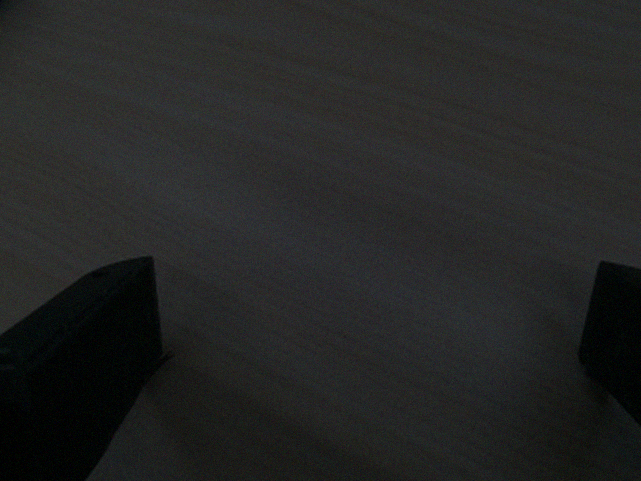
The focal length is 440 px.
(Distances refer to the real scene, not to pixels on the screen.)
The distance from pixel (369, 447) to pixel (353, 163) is 7.1 centimetres.
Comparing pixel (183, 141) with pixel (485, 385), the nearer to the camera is pixel (485, 385).
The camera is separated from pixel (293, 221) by 11.2 centimetres.
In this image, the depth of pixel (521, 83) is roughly 13.3 centimetres.
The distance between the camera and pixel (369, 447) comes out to 8.9 centimetres.
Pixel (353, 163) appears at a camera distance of 12.0 centimetres.
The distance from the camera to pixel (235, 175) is 11.9 centimetres.
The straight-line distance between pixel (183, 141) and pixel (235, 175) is 2.0 centimetres.
